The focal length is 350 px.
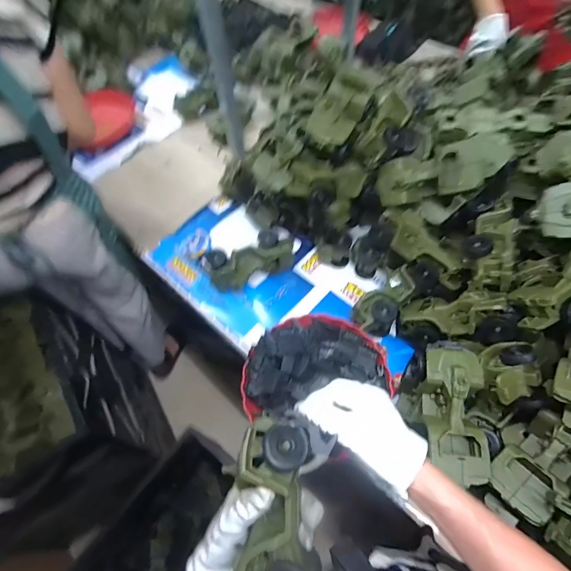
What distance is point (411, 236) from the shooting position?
640mm

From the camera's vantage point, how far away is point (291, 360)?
1.952ft

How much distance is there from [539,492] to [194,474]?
881 mm

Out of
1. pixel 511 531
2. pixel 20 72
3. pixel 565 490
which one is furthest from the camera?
pixel 20 72

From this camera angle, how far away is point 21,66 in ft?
1.71

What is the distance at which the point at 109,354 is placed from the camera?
3.532 ft

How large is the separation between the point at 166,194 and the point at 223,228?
27.3 cm

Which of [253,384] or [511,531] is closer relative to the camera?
[511,531]

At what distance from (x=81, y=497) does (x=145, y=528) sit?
0.685 ft

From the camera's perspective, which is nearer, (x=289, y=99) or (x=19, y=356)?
(x=19, y=356)

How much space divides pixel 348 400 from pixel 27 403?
2.274 ft

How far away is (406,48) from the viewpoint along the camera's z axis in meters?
1.09

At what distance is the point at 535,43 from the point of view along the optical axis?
687 mm

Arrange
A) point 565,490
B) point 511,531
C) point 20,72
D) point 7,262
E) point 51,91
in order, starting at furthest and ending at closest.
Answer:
point 7,262
point 51,91
point 20,72
point 565,490
point 511,531

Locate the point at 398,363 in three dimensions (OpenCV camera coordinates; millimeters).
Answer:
(213, 149, 662)

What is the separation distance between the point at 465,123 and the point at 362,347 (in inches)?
18.28

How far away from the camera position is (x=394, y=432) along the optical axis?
34.4cm

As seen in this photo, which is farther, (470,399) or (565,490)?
(470,399)

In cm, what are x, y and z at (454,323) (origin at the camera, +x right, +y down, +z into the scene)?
(29.1, 6.7, 60.4)

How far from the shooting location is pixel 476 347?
0.57 m

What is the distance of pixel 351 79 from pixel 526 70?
0.39 meters

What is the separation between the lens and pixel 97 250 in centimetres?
81.5

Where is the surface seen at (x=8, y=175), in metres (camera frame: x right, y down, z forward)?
(-0.474, -0.188, 0.608)
